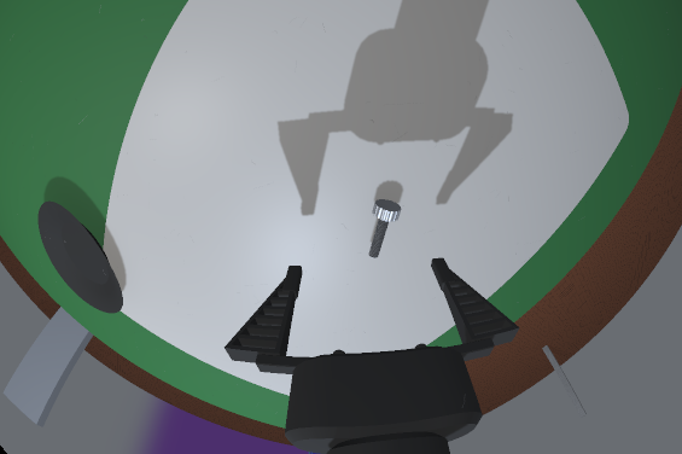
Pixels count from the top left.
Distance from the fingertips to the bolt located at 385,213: 3.8 cm.
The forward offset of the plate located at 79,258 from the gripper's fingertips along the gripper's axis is 2.2 cm.
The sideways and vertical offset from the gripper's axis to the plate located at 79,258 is 35.1 cm to the left and 4.2 cm down.
